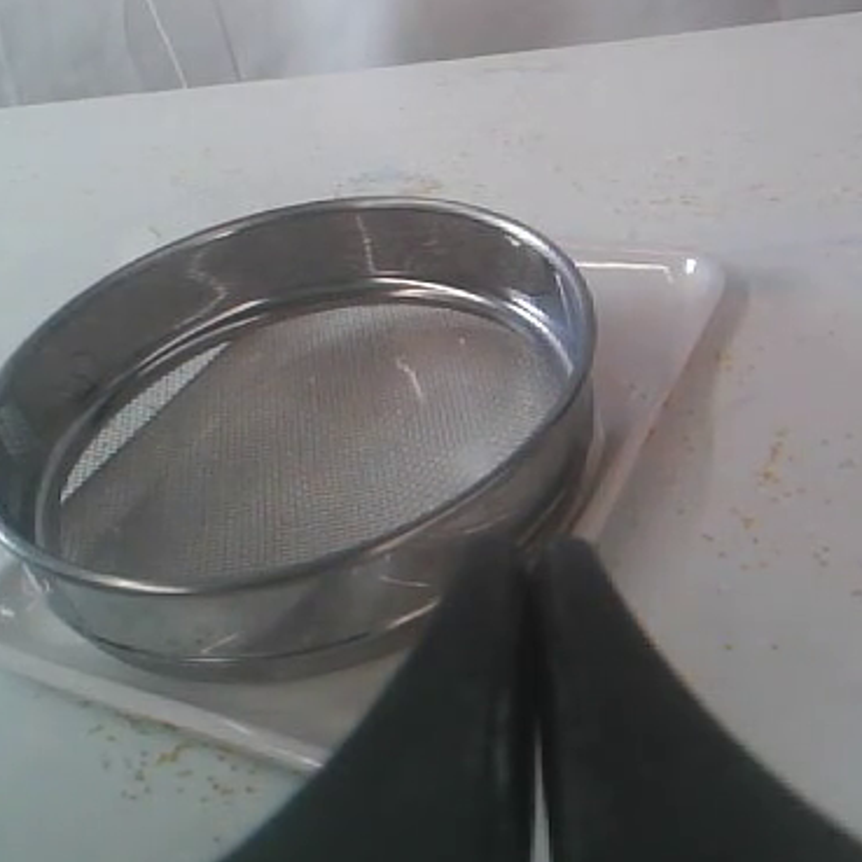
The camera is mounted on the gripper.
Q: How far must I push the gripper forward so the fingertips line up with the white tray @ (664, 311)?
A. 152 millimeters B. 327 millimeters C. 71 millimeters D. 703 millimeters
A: B
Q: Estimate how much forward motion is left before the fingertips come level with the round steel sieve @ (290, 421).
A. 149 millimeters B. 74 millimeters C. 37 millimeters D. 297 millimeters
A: D
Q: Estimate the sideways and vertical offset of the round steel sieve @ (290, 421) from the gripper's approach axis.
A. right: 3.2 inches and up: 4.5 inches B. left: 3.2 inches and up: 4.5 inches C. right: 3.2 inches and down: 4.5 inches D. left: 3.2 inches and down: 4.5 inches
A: D
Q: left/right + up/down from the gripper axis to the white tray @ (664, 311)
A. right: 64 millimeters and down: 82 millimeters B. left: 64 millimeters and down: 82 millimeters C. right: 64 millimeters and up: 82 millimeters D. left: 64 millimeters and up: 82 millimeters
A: A
